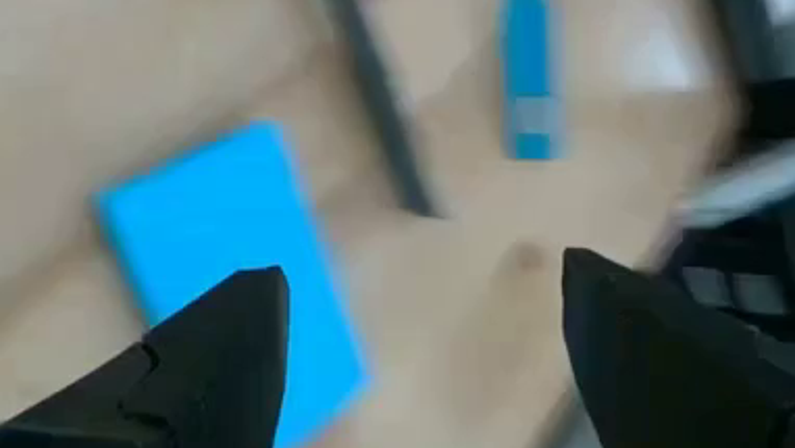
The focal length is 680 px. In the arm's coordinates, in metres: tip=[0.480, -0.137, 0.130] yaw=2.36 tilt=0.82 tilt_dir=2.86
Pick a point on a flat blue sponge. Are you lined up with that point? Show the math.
Flat blue sponge: at (213, 221)
Spot straight below the gripper: (118, 227)
Offset right in the picture ~ 0.028 m
Offset up in the picture ~ 0.000 m
Picture right, in the arm's axes = (cos(yaw), sin(yaw)) = (cos(2.36), sin(2.36)) = (-0.710, 0.704)
Picture up, in the arm's axes = (-sin(yaw), cos(yaw)) = (-0.704, -0.710)
Move = offset right * picture right + offset up * picture up = 0.028 * (-0.710, 0.704) + 0.000 * (-0.704, -0.710) = (-0.020, 0.020) m
New position = tip + move = (0.480, -0.137) + (-0.020, 0.020) = (0.460, -0.117) m
Distance to move = sqrt((-0.020)**2 + 0.020**2) = 0.028 m
Lined up (within 0.02 m)? 0.028 >= 0.02, so no
